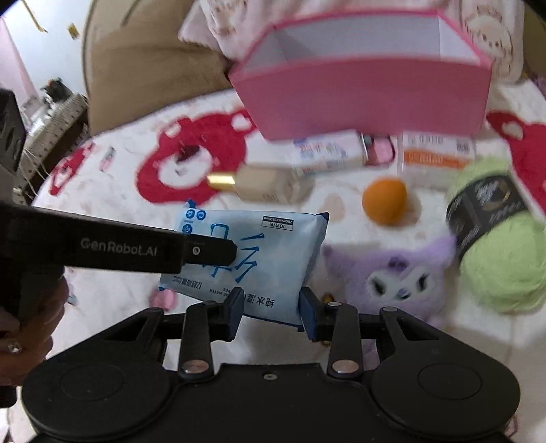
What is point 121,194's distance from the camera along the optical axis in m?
0.38

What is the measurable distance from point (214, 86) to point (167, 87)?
124mm

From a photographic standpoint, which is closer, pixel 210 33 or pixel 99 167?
pixel 210 33

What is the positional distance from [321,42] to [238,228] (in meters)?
0.37

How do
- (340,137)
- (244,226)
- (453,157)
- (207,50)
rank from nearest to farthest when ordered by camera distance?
(244,226)
(453,157)
(340,137)
(207,50)

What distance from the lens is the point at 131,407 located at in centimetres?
3.8

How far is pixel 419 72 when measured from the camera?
0.17 m

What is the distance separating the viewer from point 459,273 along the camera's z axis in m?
0.15

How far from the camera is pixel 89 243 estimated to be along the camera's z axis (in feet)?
0.23

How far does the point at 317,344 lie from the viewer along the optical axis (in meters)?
0.17

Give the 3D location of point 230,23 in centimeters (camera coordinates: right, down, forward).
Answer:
(-7.2, -38.2, 33.5)

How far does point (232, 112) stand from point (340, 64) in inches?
9.33

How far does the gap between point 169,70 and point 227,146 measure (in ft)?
0.95

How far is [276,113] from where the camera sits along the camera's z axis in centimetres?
27.1

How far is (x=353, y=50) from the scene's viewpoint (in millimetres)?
319

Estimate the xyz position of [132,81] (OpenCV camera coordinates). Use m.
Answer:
(-0.337, -0.378, 0.474)

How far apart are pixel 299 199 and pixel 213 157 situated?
155 millimetres

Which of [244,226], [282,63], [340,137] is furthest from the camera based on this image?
[282,63]

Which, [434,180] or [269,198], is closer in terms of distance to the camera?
[434,180]

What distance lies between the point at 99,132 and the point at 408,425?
0.86m

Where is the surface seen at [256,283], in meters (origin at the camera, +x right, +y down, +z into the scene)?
(-0.007, 0.026, 0.135)

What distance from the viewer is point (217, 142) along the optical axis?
1.164 ft

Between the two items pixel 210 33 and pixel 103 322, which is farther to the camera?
pixel 210 33
